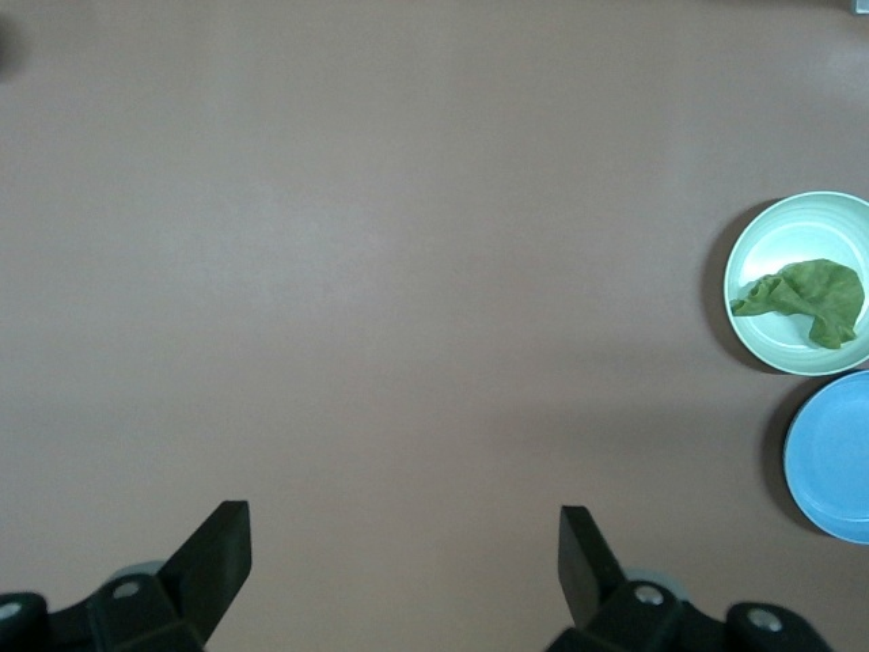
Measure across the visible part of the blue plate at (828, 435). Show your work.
True size ~ 16.2 cm
Edges: (826, 387), (826, 531)
Size in the image = 531 - 387 = 144 px
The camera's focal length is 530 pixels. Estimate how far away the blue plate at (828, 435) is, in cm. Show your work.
Distance from the camera = focal length * true size / size in the image = 530 * 16.2 / 144 = 59.6 cm
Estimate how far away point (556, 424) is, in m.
0.604
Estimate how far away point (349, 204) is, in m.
0.595
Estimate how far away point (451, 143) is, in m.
0.588
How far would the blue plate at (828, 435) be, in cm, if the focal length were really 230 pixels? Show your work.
Distance from the camera = focal length * true size / size in the image = 230 * 16.2 / 144 = 25.9 cm
